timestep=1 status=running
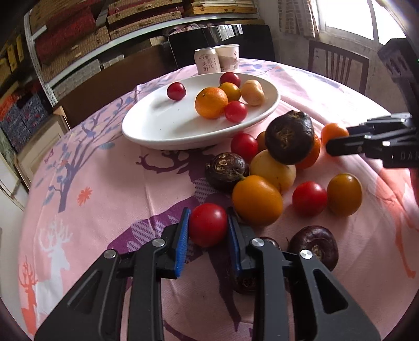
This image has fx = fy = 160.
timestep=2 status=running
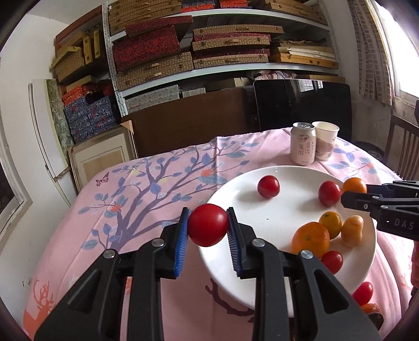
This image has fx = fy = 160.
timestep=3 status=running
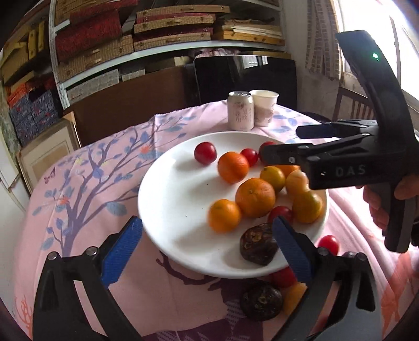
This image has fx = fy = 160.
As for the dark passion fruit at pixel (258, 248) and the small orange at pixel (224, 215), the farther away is the small orange.
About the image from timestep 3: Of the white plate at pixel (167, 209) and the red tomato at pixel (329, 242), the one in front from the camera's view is the red tomato.
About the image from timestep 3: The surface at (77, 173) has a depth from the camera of 31 cm.
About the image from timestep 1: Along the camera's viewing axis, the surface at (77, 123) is 83 cm out.
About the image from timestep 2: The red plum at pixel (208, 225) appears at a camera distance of 10 cm.
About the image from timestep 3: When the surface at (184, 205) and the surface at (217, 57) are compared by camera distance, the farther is the surface at (217, 57).
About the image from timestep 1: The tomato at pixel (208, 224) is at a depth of 10 cm.
